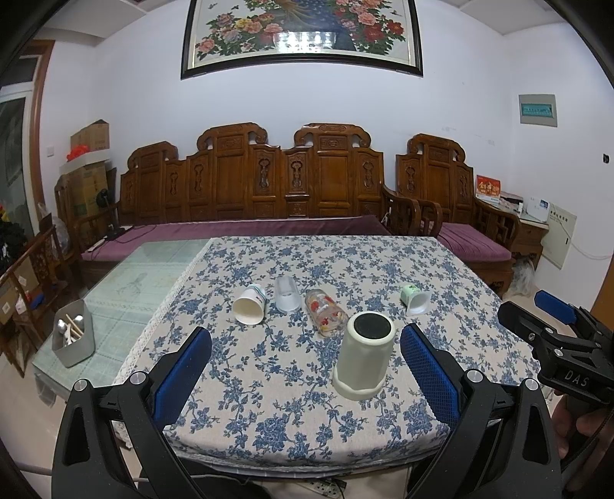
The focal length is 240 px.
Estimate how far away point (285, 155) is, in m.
1.486
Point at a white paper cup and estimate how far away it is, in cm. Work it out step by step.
Pixel: (250, 305)
Opposite edges: (240, 295), (264, 318)
Span in pixels = √((264 - 240)² + (318 - 295)²) = 33 px
Real span ≈ 7.1 cm
Distance = focal length × real span / span in pixels = 240 × 7.1 / 33 = 51.6 cm
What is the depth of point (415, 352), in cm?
9.7
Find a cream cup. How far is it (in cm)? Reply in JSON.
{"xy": [365, 357], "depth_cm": 29.1}
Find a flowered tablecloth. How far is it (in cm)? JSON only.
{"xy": [269, 403], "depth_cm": 32.8}
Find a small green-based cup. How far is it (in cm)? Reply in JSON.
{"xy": [415, 299], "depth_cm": 50.7}
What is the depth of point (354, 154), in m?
1.479
